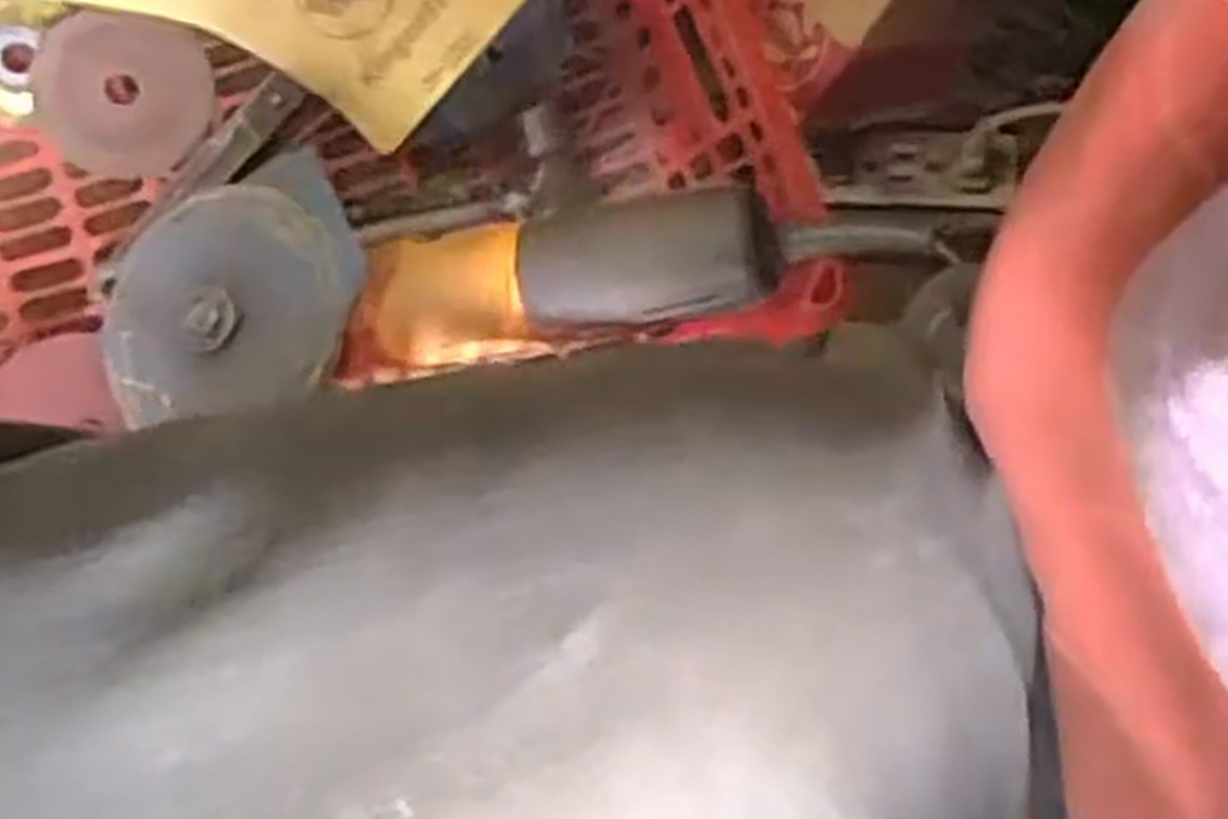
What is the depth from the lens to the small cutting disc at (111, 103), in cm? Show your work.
Opposite edges: (31, 90), (215, 90)
True span parallel to the image plane ≈ 9.1 cm
Apparent span = 215 - 31 = 184 px
Focal length ≈ 1270 px
Distance = focal length × true span / apparent span = 1270 × 9.1 / 184 = 62.8 cm
